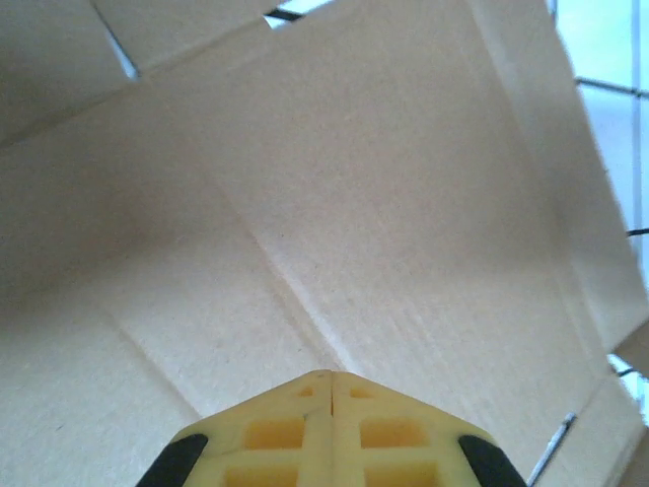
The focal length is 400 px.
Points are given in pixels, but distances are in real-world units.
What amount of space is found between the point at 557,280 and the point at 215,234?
0.208 m

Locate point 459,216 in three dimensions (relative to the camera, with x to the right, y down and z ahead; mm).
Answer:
(68, -14, 198)

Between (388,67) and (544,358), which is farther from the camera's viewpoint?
(544,358)

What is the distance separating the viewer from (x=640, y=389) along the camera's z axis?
0.297 m

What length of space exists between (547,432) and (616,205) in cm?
16.0

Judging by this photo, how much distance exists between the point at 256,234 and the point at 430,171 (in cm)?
9.1

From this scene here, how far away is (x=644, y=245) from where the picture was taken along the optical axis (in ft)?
0.973

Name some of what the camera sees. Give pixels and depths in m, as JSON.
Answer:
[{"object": "cardboard", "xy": [365, 203], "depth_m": 0.170}]

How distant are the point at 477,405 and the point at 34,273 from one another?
20.3 centimetres

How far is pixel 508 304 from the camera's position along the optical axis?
21.8 cm

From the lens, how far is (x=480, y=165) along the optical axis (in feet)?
0.672

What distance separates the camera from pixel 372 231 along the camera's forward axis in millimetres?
172

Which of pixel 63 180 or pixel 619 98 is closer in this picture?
pixel 63 180

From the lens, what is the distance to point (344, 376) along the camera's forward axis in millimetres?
87

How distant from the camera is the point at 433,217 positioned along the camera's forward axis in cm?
18.9

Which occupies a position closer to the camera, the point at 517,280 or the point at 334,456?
the point at 334,456

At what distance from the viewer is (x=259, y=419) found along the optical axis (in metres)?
0.071

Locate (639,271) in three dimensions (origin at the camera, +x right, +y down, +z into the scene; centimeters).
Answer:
(23.5, 1.9, 29.4)
